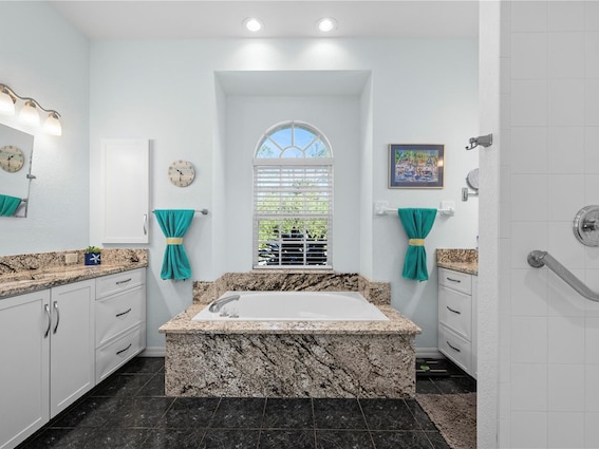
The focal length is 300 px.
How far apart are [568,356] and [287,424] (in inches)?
56.9

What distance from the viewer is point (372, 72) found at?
2.78 meters

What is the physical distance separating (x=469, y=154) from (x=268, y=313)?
2432 mm

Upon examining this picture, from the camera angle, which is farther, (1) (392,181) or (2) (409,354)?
(1) (392,181)

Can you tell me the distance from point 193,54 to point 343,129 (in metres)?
1.65

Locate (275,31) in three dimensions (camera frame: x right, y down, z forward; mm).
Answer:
(-219, -1733, 2665)

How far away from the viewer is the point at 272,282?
9.99 ft

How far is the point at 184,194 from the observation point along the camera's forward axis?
9.16ft

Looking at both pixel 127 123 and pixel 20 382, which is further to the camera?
pixel 127 123

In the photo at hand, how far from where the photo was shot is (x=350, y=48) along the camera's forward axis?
2756 millimetres

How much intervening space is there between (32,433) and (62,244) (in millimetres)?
1431

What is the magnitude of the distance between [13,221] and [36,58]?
1293 millimetres

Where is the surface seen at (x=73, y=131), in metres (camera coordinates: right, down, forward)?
(-2.03, -0.83, 2.63)

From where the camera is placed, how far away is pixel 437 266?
281 centimetres

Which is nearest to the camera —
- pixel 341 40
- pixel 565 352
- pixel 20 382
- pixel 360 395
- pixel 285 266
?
pixel 565 352

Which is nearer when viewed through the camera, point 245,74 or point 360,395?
point 360,395

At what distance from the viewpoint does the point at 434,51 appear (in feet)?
9.19

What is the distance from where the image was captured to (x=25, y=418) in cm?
155

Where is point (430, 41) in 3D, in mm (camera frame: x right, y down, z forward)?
(1219, -1702, 2797)

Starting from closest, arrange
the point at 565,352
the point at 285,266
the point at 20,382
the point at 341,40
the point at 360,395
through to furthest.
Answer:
the point at 565,352 → the point at 20,382 → the point at 360,395 → the point at 341,40 → the point at 285,266

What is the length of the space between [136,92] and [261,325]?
245cm

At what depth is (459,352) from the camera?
2474 mm

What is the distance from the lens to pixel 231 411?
190 cm
